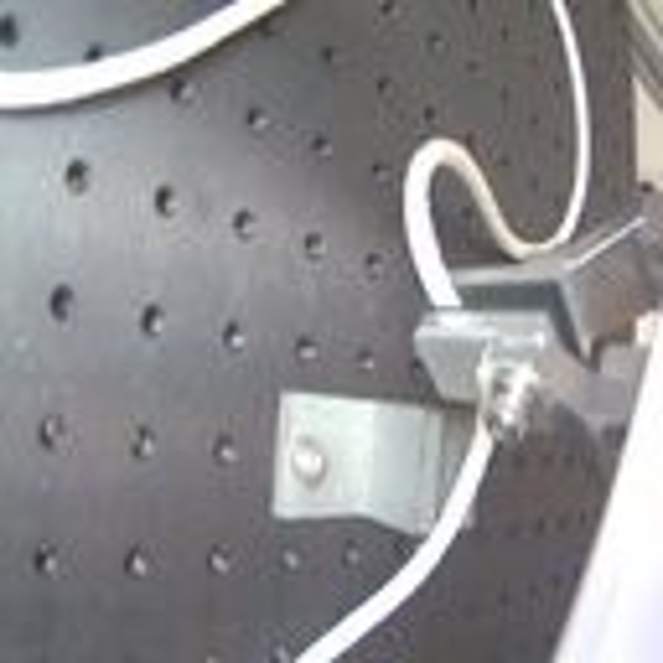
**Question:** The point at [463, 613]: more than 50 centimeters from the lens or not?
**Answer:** no

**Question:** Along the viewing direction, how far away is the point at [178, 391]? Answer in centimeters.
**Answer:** roughly 14.6 centimeters

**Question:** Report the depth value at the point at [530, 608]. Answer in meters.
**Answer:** roughly 0.243 meters

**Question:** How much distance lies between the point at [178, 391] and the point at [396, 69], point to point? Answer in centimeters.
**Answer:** roughly 11.7 centimeters

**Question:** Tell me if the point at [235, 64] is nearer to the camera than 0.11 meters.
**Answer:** no

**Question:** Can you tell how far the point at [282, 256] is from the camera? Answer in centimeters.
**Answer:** roughly 16.5 centimeters

